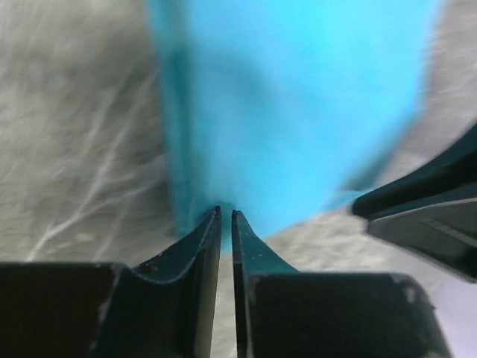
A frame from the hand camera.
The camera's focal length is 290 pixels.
How far must you still advance to be level with the teal cloth located at <291, 97> in centimetres? Just the number. 7.0
How far must the arm move sideways so the gripper is aligned with the teal cloth located at <291, 97> in centimetres? right 3.7
